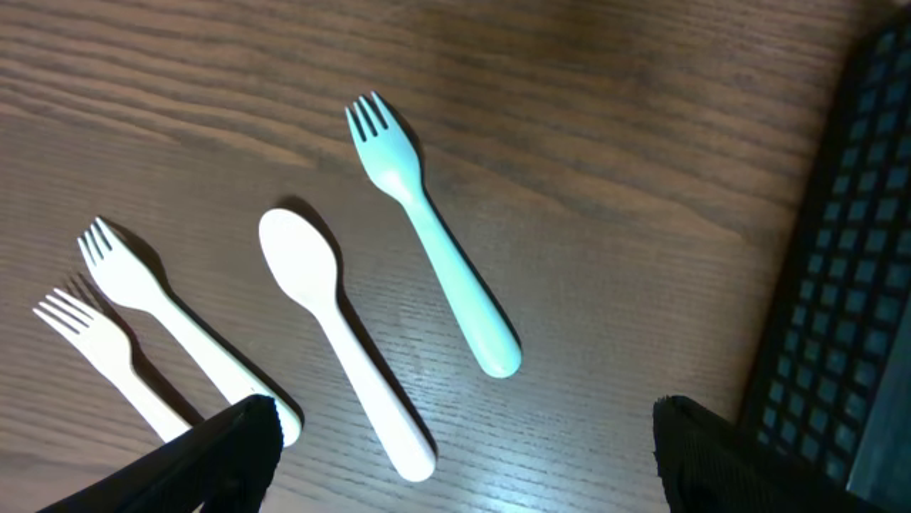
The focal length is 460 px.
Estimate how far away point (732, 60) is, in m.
0.225
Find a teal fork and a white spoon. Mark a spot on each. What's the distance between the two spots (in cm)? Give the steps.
Teal fork: at (436, 235), depth ≈ 23.4 cm
White spoon: at (342, 335), depth ≈ 24.0 cm
Offset across the image ≈ 7.1 cm
Depth offset = 24.0 − 23.4 = 0.6 cm
Total distance = √(offset across the image² + depth offset²) = √(7.1² + 0.6²) = 7.1 cm
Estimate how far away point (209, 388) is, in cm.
25.2
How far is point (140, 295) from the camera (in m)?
0.244
